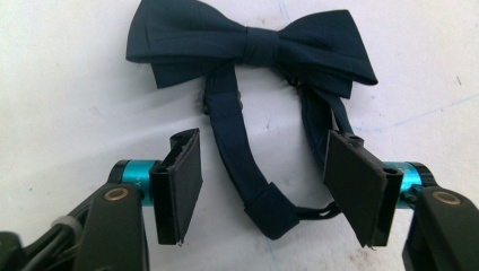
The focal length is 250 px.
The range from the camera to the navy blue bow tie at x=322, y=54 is 120 mm.
